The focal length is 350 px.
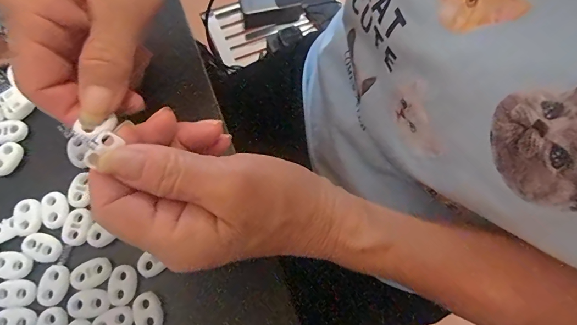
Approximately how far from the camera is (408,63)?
0.681ft

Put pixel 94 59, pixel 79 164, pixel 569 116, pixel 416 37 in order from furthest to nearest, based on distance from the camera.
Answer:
pixel 79 164
pixel 416 37
pixel 94 59
pixel 569 116

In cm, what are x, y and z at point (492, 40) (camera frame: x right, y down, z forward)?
(9.6, -5.7, 16.3)

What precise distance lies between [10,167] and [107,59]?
12.0 centimetres

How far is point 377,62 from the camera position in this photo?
0.241 metres

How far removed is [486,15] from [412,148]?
0.307 ft

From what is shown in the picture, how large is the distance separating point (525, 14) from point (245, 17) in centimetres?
69.7

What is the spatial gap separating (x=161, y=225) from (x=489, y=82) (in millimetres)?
165

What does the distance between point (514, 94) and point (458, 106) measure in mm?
30

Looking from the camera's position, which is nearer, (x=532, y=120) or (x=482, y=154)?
(x=532, y=120)

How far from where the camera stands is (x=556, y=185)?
150 millimetres

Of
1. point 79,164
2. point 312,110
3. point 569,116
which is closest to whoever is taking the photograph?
point 569,116

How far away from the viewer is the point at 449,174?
20.9cm

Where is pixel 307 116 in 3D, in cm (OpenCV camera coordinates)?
(2.1, -5.0, 38.0)

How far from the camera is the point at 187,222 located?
15.3cm

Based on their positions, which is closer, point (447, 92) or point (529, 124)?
point (529, 124)

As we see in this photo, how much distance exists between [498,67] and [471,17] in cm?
2.9

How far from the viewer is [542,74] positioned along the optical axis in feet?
0.479

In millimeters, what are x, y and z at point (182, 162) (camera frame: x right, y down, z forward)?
(-47, 0, 156)

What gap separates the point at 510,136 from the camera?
16.1 centimetres

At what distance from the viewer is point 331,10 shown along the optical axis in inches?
30.39

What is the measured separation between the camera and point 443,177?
21.5 centimetres
